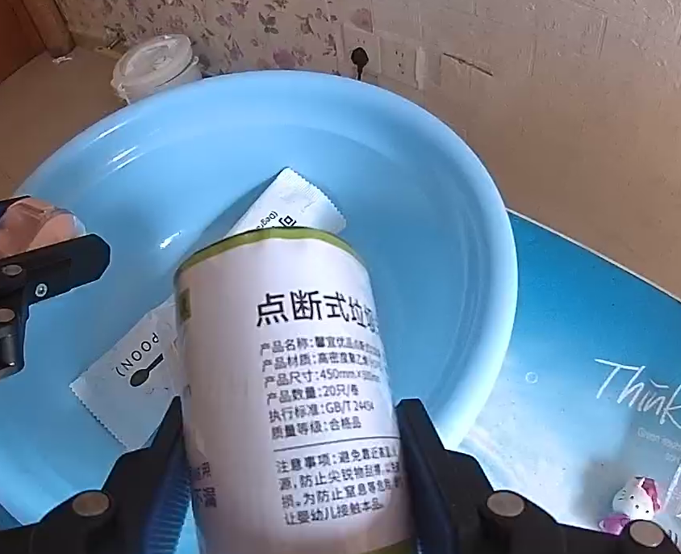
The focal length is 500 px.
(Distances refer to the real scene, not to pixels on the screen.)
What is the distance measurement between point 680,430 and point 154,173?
1.146ft

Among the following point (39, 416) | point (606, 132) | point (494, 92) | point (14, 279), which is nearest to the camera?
point (14, 279)

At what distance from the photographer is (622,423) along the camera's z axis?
23.2cm

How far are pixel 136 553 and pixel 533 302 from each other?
26.4cm

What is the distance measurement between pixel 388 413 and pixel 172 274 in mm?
240

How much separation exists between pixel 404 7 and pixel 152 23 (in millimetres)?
931

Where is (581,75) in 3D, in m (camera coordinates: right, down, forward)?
(0.355, -0.289, 0.613)

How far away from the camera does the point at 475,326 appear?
16.7 cm

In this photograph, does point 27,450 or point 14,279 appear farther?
point 27,450

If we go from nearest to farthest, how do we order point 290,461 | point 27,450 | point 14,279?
1. point 290,461
2. point 14,279
3. point 27,450

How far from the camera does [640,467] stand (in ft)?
0.709

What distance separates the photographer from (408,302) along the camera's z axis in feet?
0.850

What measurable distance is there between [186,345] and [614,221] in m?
0.827

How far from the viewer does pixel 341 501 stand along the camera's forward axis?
0.083 metres

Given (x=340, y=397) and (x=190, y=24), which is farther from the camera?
(x=190, y=24)

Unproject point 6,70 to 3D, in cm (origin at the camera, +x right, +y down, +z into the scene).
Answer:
(-152.5, -97.2, 175.4)

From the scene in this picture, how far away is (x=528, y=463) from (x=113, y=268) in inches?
10.44

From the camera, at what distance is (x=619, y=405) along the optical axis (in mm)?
238

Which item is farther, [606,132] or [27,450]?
[606,132]

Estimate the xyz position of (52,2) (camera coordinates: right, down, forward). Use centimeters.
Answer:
(-120.0, -118.9, 160.0)

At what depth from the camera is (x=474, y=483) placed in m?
0.084

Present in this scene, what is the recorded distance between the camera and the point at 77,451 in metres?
0.209

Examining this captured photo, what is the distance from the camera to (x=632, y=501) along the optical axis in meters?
0.190
